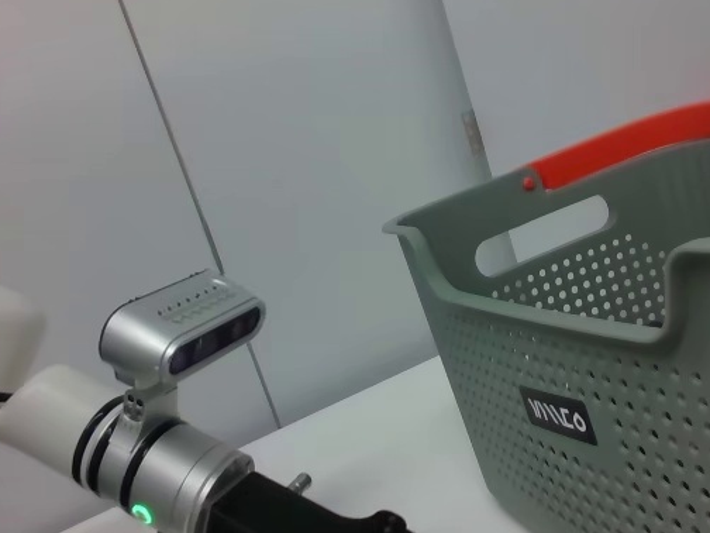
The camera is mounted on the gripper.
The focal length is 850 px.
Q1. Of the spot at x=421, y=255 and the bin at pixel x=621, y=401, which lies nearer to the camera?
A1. bin at pixel x=621, y=401

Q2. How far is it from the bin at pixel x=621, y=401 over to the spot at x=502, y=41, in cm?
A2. 53.6

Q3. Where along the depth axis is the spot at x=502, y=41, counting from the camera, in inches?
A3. 32.2

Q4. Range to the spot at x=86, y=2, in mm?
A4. 783

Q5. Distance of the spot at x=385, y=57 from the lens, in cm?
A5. 88.8

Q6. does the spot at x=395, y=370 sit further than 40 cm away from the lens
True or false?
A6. true

